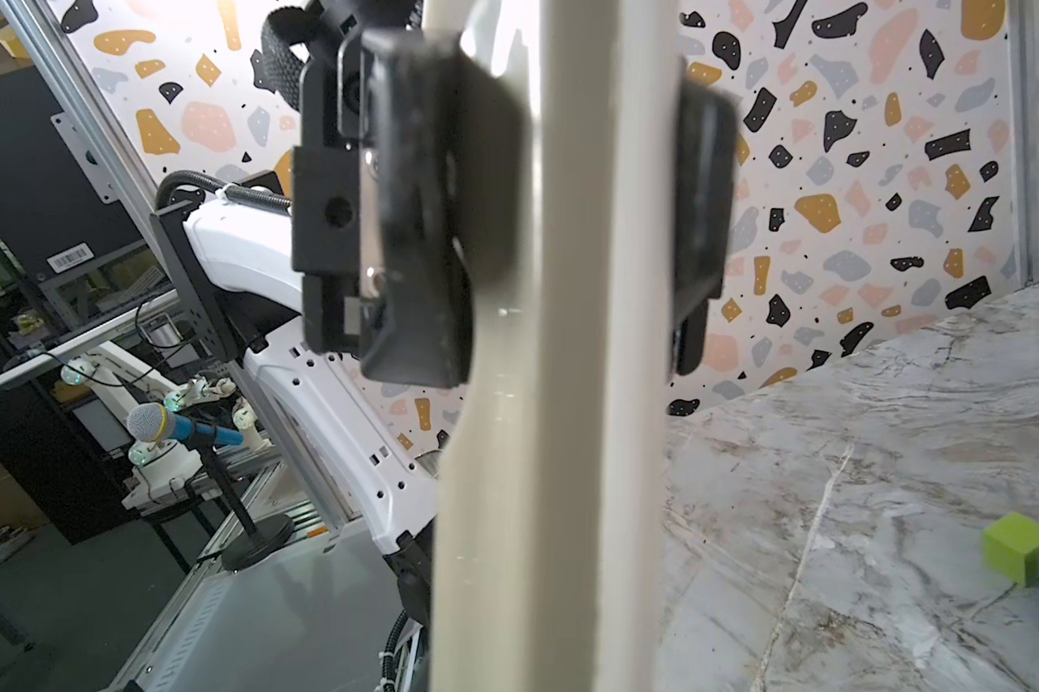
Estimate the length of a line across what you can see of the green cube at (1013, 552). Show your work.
Physical size ≈ 4.1 cm
Opposite edges: (1002, 573), (1031, 519)
Size in pixels = √((1031 − 1002)² + (573 − 519)²) = 61 px
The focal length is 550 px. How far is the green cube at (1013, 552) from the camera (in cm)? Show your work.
Distance from the camera = focal length × physical size / size in pixels = 550 × 4.1 / 61 = 37.0 cm
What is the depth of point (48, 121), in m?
0.708
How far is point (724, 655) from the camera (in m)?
0.429
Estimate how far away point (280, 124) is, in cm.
66.0
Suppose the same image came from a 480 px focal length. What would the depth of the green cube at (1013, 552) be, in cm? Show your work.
Distance from the camera = focal length × physical size / size in pixels = 480 × 4.1 / 61 = 32.3 cm
